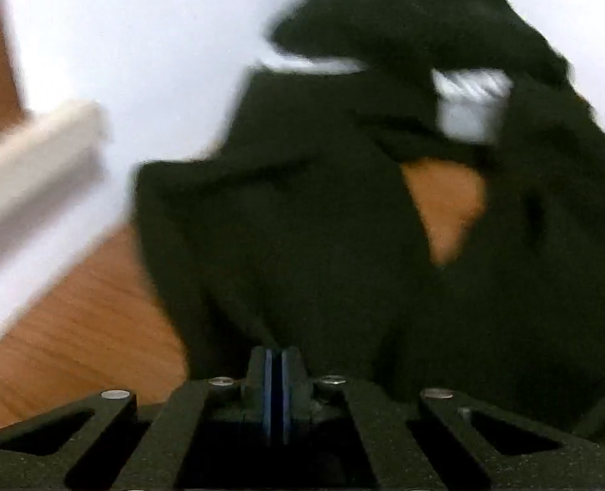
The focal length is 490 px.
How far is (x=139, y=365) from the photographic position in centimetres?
25.8

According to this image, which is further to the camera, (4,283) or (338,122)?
(338,122)

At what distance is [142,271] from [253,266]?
8.0 cm

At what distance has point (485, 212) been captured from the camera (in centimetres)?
35.6

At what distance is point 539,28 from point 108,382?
2.335 feet

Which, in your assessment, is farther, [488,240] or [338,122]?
[338,122]

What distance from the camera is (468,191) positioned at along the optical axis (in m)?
0.398

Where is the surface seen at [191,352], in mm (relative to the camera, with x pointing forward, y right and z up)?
(255, -59, -58)

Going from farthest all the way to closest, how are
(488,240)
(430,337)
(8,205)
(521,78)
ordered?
(521,78), (488,240), (430,337), (8,205)

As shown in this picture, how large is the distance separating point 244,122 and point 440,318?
0.298 meters

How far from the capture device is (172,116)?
385 mm

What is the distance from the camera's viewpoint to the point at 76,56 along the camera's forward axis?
27.5 cm

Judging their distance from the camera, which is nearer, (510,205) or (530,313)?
(530,313)

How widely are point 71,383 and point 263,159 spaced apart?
0.245m

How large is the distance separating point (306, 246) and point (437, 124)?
20.6cm

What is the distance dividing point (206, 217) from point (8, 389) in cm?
18.2

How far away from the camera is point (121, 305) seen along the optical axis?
0.298 metres

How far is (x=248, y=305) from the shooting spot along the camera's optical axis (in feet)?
0.924

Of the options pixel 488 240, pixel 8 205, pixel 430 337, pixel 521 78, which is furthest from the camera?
pixel 521 78

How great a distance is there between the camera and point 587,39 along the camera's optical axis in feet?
1.950

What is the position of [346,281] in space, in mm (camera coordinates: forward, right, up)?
(298, 27, -22)

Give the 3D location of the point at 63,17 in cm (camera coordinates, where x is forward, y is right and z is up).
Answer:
(25.5, -14.7, 14.3)

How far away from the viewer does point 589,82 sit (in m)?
0.629
